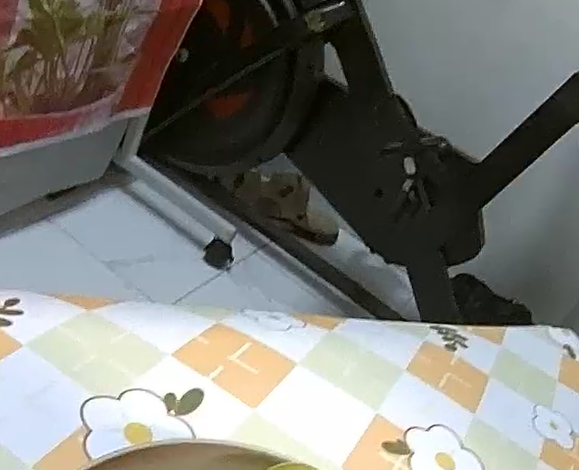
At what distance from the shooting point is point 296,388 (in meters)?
0.376

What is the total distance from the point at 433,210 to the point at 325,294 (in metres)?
0.298

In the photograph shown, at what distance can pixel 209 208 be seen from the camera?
1.345 meters

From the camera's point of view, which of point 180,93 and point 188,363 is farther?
point 180,93

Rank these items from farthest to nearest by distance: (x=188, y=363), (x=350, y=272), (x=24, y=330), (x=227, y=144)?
1. (x=350, y=272)
2. (x=227, y=144)
3. (x=188, y=363)
4. (x=24, y=330)

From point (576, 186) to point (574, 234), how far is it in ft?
0.342

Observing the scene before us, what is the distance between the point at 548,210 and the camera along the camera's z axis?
4.422 ft

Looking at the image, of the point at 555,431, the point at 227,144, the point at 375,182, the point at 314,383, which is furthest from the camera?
the point at 227,144

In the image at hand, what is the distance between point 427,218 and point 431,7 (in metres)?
0.478

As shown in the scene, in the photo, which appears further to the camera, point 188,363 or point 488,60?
point 488,60

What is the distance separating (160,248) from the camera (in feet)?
4.118

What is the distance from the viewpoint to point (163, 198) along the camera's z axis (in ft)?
4.529

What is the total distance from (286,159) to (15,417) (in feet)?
3.760

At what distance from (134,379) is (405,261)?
0.951 metres

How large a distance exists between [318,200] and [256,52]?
0.405m

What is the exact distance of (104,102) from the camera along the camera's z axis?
1098mm

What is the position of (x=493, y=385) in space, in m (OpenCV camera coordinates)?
(0.147, 0.105, 0.459)

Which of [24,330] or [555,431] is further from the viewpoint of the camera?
[555,431]

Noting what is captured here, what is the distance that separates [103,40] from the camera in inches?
39.74

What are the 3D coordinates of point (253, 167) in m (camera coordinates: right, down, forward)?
(-0.072, -0.135, 1.334)

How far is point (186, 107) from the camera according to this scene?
1.300 metres

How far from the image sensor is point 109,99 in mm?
1104

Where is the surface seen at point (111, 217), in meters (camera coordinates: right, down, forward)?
(-0.342, -0.042, 1.270)
